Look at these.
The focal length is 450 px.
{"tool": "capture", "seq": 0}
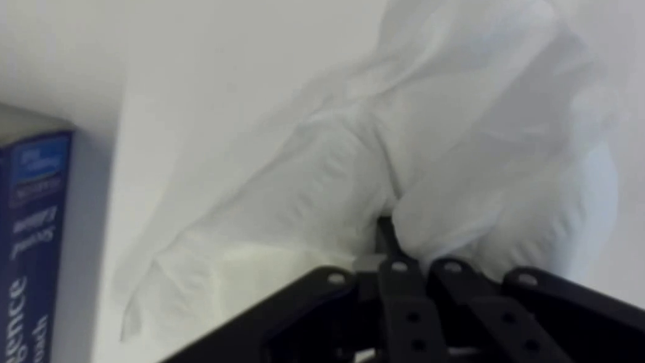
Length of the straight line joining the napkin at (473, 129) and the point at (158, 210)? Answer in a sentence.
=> The segment joining the napkin at (473, 129) and the point at (158, 210) has a length of 12.1 centimeters.
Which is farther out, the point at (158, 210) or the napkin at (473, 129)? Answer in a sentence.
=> Looking at the point at (158, 210) and the napkin at (473, 129), the one further back is the point at (158, 210).
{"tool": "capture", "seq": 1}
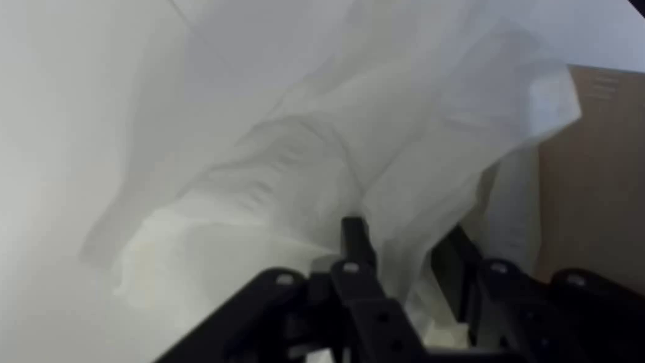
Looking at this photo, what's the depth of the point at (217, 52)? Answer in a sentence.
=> Seen from the camera, the point at (217, 52) lies at a depth of 19.6 centimeters.
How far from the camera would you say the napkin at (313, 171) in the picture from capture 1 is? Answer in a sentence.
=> Seen from the camera, the napkin at (313, 171) in the picture from capture 1 lies at a depth of 19.6 centimeters.
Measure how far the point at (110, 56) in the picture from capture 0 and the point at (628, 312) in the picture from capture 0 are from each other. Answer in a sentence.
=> The direct distance between the point at (110, 56) in the picture from capture 0 and the point at (628, 312) in the picture from capture 0 works out to 17.7 centimeters.
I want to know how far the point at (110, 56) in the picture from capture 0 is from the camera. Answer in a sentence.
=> The camera's distance to the point at (110, 56) in the picture from capture 0 comes out to 16.5 centimeters.
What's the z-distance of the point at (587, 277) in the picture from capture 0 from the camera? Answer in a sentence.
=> From the lens, the point at (587, 277) in the picture from capture 0 is about 17.5 centimeters away.
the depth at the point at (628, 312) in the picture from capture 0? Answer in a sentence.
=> The camera sees the point at (628, 312) in the picture from capture 0 at a depth of 10.6 centimeters.
